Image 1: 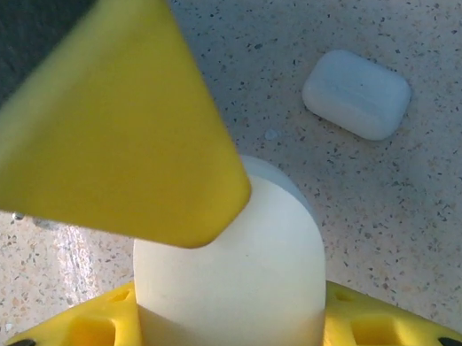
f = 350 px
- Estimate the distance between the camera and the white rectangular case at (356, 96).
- The camera is 20 centimetres from the white rectangular case at (356, 96).
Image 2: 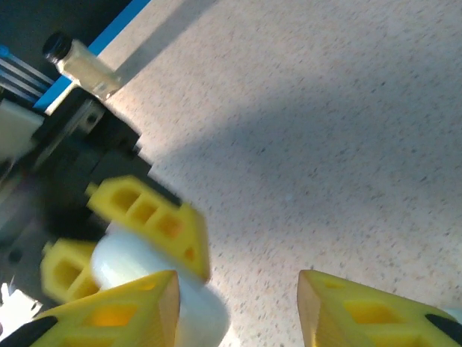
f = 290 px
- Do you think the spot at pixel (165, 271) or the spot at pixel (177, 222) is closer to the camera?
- The spot at pixel (165, 271) sits closer.
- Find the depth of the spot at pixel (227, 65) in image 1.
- About 23 centimetres.
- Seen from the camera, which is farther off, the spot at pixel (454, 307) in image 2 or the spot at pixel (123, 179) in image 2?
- The spot at pixel (454, 307) in image 2 is the farther one.
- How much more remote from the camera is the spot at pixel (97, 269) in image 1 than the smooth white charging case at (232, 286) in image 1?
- Around 14 centimetres deeper.
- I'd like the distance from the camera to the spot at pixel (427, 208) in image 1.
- It's about 20 centimetres away.
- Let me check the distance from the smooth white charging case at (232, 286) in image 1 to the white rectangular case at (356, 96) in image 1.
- I get 16 centimetres.
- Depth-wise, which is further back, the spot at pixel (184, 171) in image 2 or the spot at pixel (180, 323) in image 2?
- I'd go with the spot at pixel (184, 171) in image 2.
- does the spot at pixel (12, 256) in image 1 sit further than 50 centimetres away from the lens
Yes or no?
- no
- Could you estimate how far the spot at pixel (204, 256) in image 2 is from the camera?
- That's 13 centimetres.
